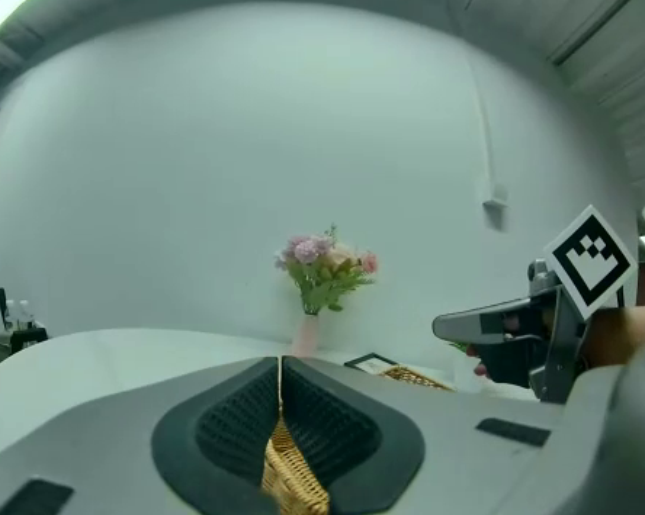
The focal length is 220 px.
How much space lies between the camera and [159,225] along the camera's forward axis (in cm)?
58.9

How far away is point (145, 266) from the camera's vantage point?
0.580 meters

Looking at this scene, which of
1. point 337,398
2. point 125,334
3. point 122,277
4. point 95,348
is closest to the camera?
point 337,398

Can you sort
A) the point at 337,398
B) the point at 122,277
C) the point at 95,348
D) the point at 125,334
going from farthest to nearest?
the point at 122,277, the point at 125,334, the point at 95,348, the point at 337,398

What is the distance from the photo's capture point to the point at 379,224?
0.671 meters

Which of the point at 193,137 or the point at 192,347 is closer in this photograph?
the point at 192,347

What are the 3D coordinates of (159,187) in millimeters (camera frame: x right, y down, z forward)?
(-543, -240, 592)

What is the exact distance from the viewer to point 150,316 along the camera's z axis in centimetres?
57.6

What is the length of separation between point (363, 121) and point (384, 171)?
0.635 feet

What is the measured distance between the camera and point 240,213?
2.042 ft

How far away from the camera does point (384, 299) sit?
2.185 ft

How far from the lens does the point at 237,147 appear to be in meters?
0.627

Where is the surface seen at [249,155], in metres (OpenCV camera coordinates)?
(-0.225, -0.327, 0.631)

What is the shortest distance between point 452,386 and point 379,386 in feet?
2.065

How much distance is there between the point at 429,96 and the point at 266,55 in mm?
647

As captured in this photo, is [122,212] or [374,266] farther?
[122,212]

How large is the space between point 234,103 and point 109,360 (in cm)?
83.0

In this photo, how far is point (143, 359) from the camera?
0.308 m

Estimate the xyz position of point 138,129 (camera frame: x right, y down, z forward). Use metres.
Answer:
(-0.684, -0.501, 0.583)

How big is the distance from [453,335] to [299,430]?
184 millimetres

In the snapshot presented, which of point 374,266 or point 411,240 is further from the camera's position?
point 411,240

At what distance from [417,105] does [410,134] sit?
0.146 m

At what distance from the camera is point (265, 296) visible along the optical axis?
2.046ft
